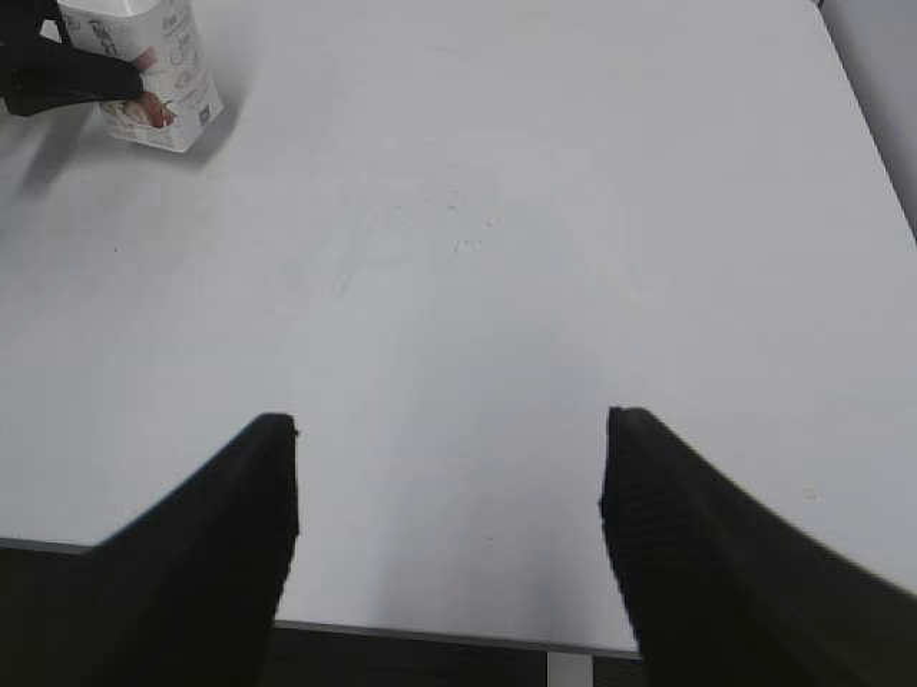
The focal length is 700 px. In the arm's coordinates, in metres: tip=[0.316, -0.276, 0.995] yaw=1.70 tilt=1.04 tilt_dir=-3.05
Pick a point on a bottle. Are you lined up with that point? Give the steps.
Bottle: pixel (152, 70)
Spot straight below the gripper: (411, 680)
Offset right in the picture ≈ -0.157 m
Offset up in the picture ≈ 0.305 m
Picture right, in the arm's axes = (cos(yaw), sin(yaw)) = (cos(1.70), sin(1.70)) = (-0.129, 0.992)
Picture up, in the arm's axes = (-sin(yaw), cos(yaw)) = (-0.992, -0.129)
Move = offset right × picture right + offset up × picture up = -0.157 × (-0.129, 0.992) + 0.305 × (-0.992, -0.129) = (-0.282, -0.195) m
Goal = tip + move = (0.316, -0.276) + (-0.282, -0.195) = (0.034, -0.471) m
Distance to move = √((-0.282)² + (-0.195)²) = 0.343 m
Lined up (within 0.02 m)? 0.343 ≥ 0.02, so no
